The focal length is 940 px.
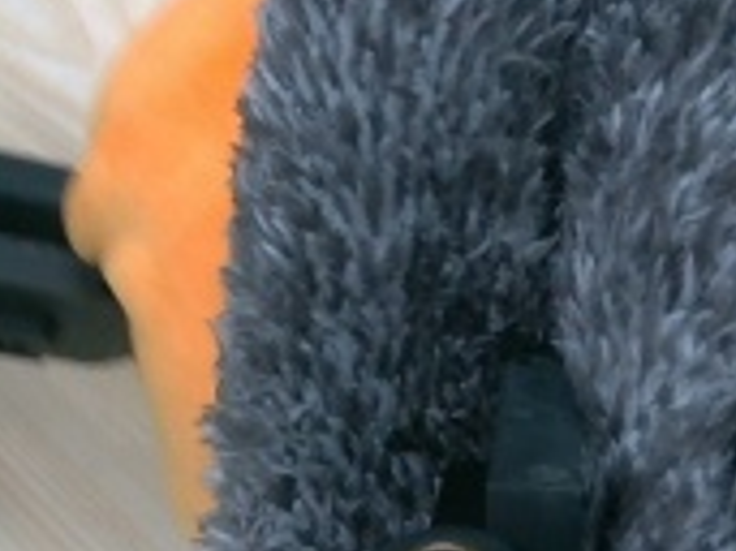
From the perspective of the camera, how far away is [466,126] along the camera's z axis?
3.47 inches

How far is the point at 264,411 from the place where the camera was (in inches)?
3.88

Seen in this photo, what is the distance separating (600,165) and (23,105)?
0.23 m

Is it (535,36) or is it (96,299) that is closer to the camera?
(535,36)

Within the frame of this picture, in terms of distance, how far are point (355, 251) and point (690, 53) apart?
3.6 centimetres

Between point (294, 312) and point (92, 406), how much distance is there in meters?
0.15

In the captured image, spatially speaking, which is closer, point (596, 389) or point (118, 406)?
point (596, 389)

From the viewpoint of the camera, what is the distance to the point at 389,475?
96 mm

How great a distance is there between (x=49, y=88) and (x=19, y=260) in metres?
0.13

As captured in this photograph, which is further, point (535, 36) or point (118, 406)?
point (118, 406)

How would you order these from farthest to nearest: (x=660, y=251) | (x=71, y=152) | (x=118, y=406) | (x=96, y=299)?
1. (x=71, y=152)
2. (x=118, y=406)
3. (x=96, y=299)
4. (x=660, y=251)

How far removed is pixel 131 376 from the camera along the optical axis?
0.782 feet

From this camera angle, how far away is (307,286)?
94 mm

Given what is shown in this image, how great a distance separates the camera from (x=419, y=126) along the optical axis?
8.8 centimetres

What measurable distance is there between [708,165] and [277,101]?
0.04 m

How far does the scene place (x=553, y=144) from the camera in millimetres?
90

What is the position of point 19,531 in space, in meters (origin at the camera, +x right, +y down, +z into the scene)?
(-0.076, 0.058, 0.224)

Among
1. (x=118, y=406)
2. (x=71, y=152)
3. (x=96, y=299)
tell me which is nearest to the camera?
(x=96, y=299)

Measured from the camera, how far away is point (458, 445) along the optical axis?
0.317ft

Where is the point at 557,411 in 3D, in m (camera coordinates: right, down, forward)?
(0.018, 0.013, 0.086)

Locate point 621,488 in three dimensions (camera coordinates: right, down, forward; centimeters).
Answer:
(2.2, 1.9, 8.0)

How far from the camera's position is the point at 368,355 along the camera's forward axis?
94mm

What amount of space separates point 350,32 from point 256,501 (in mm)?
48
